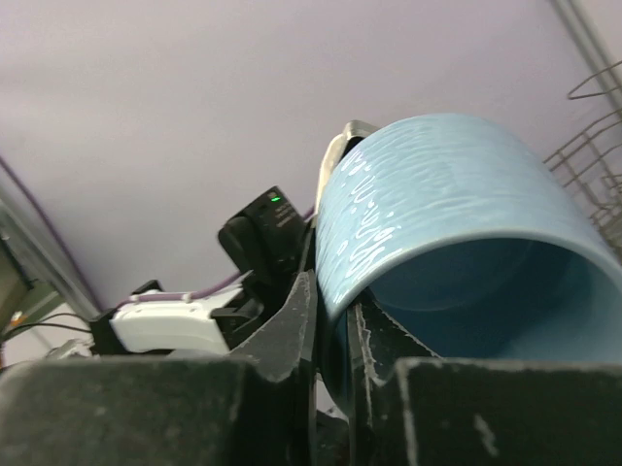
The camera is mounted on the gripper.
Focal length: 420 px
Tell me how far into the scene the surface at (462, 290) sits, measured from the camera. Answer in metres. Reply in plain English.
The distance from the camera to the surface at (462, 290) is 0.177 m.
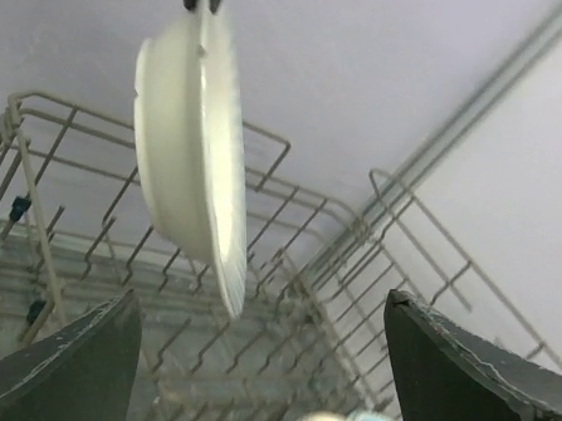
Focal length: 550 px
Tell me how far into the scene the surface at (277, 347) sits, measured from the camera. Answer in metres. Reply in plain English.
The distance from the camera to the surface at (277, 347) is 0.685 m.
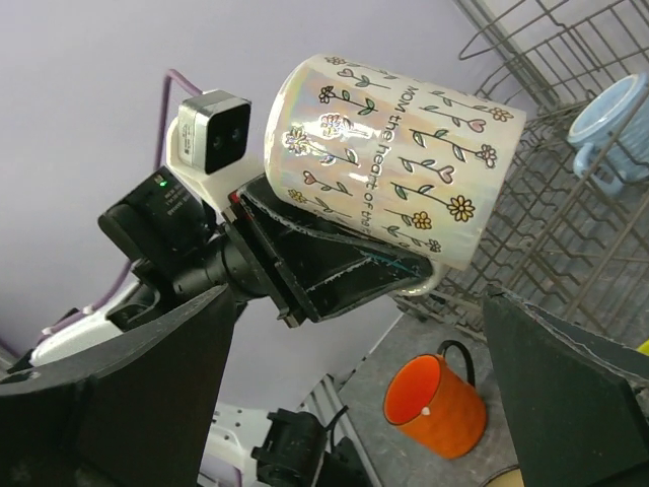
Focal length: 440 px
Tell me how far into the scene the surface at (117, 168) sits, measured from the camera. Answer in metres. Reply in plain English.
The distance from the camera to the surface at (117, 168) is 0.748 m.
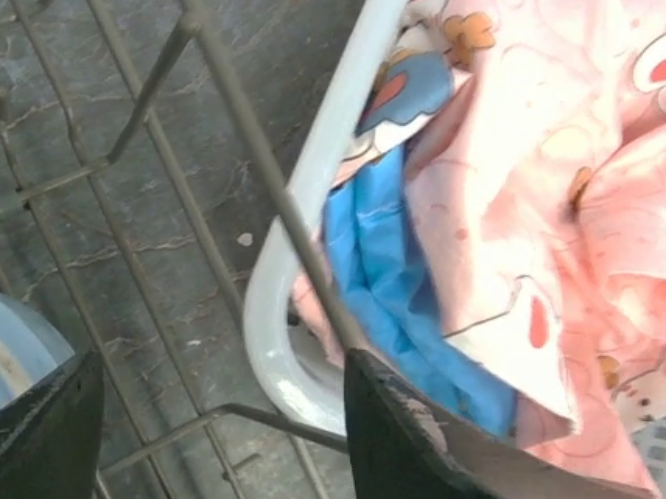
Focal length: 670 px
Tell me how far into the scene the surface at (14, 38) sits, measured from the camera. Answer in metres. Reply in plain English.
The distance from the camera to the surface at (14, 38) is 0.284 m.
